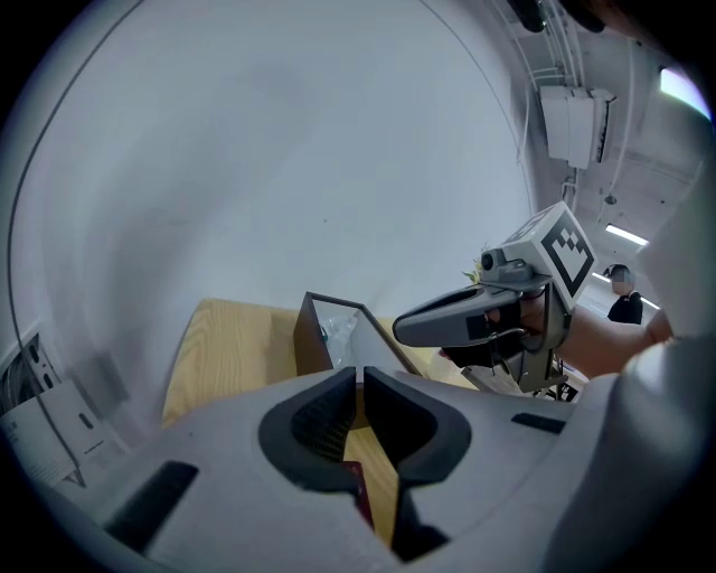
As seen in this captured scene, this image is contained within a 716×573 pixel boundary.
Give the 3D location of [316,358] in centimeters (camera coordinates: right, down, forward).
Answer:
(-4.9, 8.5, 18.5)

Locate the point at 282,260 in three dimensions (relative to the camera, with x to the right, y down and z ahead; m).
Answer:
(-0.163, -0.057, 0.344)

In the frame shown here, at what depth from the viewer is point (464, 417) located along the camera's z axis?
0.04 m

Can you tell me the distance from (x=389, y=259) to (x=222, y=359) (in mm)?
450

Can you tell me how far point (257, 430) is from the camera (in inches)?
1.62

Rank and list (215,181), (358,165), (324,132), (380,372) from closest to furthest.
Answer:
(380,372) → (215,181) → (324,132) → (358,165)

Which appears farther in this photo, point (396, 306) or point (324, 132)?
point (396, 306)

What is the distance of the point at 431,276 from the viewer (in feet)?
2.02

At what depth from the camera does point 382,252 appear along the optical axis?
46.3 cm

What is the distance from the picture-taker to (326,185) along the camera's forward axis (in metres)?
0.33

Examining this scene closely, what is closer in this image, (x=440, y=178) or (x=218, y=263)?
(x=218, y=263)

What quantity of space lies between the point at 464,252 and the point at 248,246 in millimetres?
798

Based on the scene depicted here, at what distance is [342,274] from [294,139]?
323mm

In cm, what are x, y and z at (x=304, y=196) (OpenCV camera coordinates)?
(-11.0, -18.5, 31.5)

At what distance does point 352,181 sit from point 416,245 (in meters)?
0.28

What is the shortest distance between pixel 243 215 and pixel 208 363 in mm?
259

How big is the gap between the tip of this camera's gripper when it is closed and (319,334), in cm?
10.2

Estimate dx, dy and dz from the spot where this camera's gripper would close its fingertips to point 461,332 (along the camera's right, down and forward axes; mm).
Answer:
(68, -19, 1)

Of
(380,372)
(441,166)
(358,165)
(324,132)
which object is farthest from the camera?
(441,166)

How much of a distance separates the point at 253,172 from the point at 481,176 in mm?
819

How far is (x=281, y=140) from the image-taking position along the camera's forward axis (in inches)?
9.69

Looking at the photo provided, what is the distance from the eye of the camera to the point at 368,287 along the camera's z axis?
491 millimetres

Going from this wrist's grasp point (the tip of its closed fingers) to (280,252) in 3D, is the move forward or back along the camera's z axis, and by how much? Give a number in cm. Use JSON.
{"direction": "forward", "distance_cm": 22.6}

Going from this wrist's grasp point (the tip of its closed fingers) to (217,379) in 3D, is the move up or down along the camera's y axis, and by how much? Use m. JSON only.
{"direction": "down", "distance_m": 0.064}

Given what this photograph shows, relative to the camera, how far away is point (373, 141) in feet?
1.07

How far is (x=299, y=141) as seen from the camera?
0.860ft

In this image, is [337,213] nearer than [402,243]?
Yes
